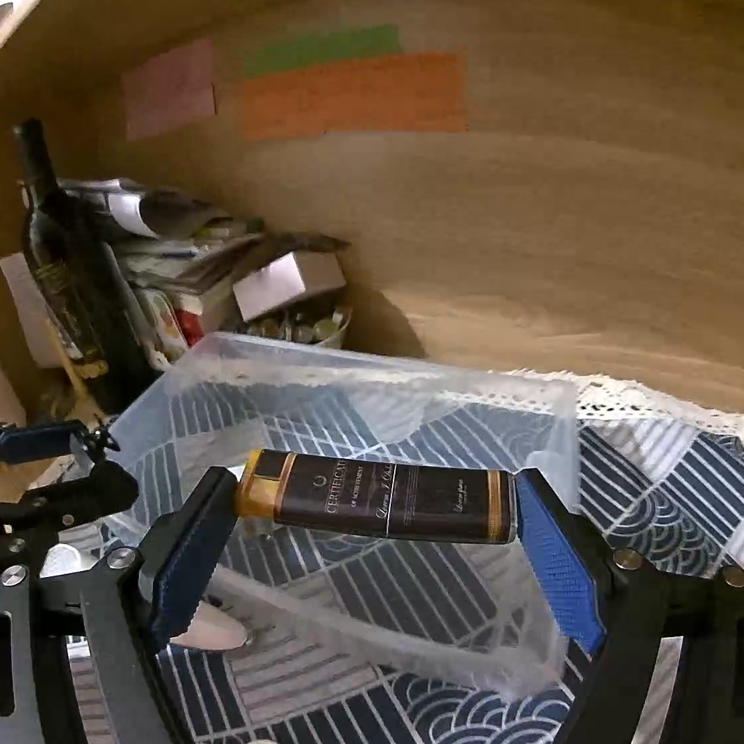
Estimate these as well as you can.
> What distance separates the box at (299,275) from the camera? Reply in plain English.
It's 31.1 cm away.
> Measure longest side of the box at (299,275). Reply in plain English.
9.5 cm or so.
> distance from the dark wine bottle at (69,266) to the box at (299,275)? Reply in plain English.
They're about 19.7 cm apart.
